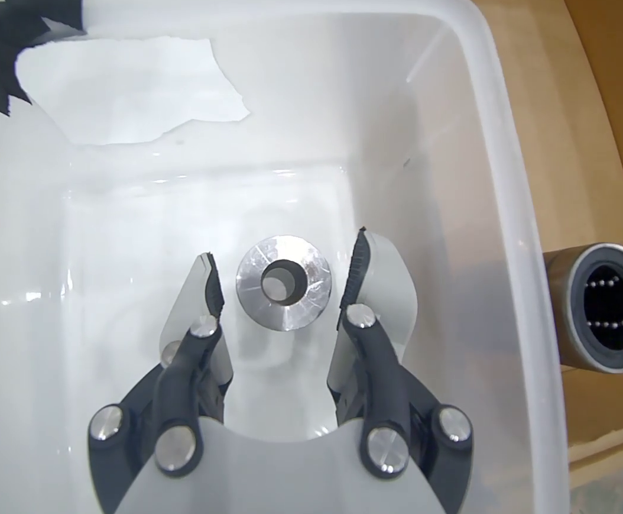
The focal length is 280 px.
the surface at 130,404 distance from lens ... 7 centimeters
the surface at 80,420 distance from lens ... 14 centimeters
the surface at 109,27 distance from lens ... 7 centimeters
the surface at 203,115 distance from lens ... 11 centimeters
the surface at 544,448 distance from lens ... 7 centimeters
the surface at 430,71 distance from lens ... 9 centimeters
